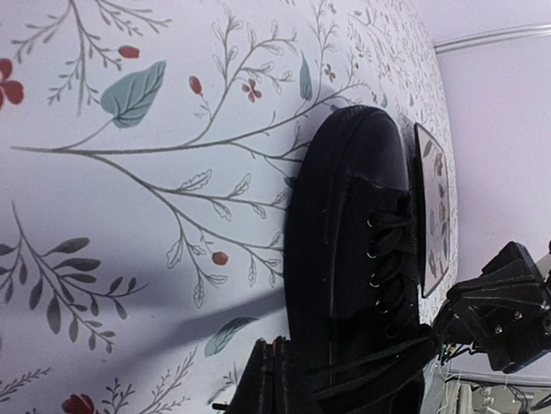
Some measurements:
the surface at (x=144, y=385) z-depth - 8.5 cm
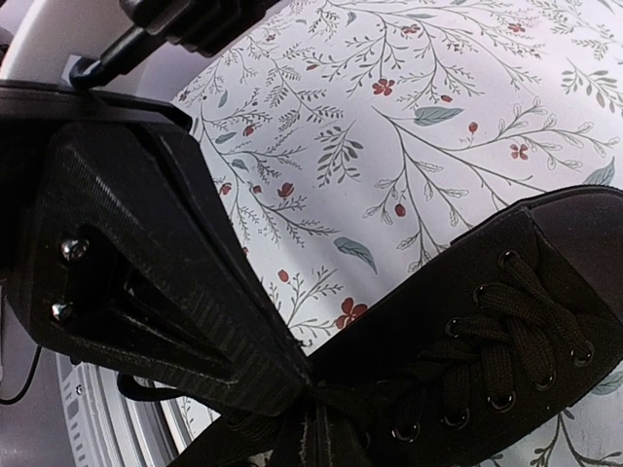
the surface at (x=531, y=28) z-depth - 18.8 cm
